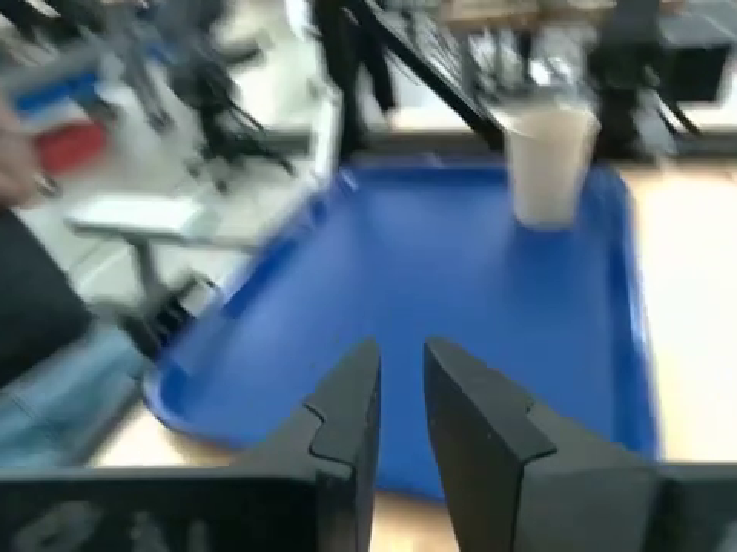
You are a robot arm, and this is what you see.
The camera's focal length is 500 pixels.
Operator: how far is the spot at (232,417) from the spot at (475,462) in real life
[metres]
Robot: 0.319 metres.
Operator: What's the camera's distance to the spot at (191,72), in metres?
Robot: 0.712 metres.
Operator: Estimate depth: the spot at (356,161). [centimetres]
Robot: 71.3 centimetres.
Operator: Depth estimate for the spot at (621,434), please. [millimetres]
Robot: 310 millimetres.
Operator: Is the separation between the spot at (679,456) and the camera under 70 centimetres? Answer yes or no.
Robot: Yes.
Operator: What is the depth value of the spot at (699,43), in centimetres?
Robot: 182.5 centimetres.
